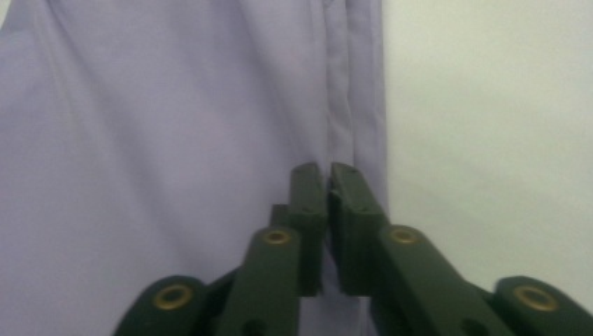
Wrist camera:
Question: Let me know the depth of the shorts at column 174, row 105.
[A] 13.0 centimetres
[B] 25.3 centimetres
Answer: A

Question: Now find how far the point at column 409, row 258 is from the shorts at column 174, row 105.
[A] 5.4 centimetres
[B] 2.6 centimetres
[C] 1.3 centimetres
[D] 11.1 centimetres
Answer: D

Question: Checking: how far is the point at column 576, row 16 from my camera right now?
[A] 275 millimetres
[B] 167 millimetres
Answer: B

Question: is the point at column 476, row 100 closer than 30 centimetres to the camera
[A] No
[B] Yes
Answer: B

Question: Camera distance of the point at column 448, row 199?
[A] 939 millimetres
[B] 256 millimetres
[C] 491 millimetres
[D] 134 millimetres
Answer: D

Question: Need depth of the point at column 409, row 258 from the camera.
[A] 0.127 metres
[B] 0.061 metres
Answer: B

